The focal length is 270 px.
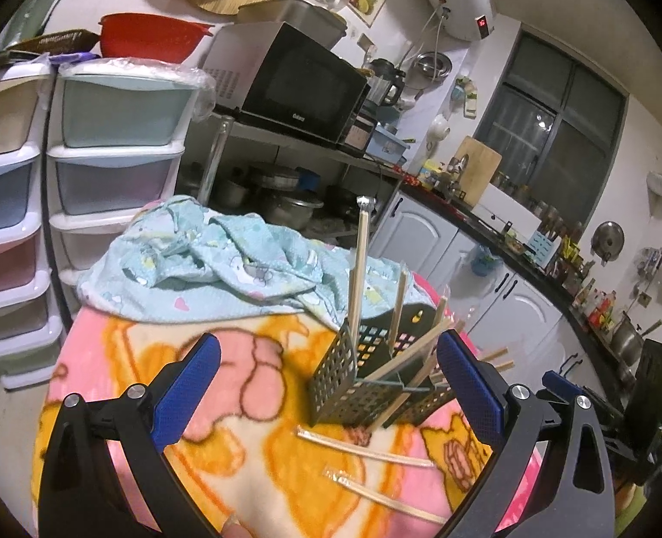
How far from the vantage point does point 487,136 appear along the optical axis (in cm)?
167.6

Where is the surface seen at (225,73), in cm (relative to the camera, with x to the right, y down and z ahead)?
(-27.8, -51.8, 52.5)

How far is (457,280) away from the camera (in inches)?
55.18

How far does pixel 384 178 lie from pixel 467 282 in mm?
771

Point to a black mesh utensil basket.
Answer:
(347, 378)

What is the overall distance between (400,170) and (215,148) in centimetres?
124.7

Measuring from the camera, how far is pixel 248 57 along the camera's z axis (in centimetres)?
47.6

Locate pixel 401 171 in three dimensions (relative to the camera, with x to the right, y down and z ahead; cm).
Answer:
(43.2, -59.4, 151.8)

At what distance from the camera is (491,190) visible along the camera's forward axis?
5.389ft

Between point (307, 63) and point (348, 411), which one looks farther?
point (307, 63)

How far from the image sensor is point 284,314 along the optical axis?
42.0cm

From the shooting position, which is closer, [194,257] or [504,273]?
[194,257]

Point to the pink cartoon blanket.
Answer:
[248, 426]

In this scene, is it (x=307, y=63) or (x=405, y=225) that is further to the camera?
(x=405, y=225)

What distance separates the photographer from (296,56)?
1.645 ft

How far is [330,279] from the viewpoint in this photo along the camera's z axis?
501mm

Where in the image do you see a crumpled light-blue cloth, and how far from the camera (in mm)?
(222, 266), 390 mm

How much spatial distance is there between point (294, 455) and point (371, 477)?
98mm

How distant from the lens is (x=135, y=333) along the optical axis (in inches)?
10.12

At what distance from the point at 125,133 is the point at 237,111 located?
274mm
